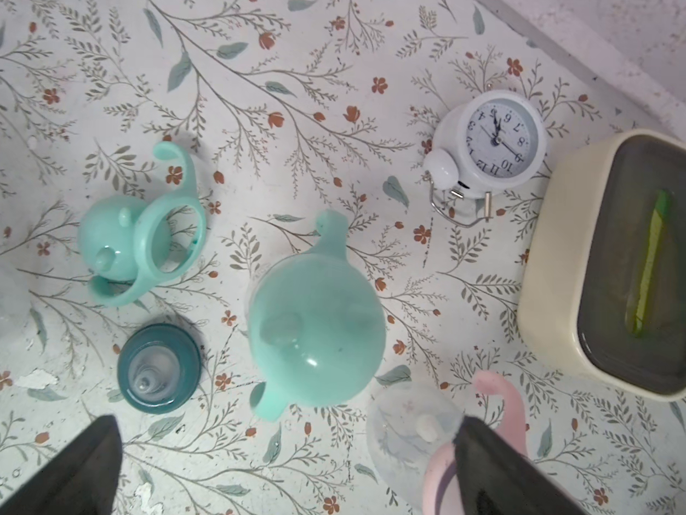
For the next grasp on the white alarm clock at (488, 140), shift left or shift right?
right

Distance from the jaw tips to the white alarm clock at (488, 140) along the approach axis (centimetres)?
26.9

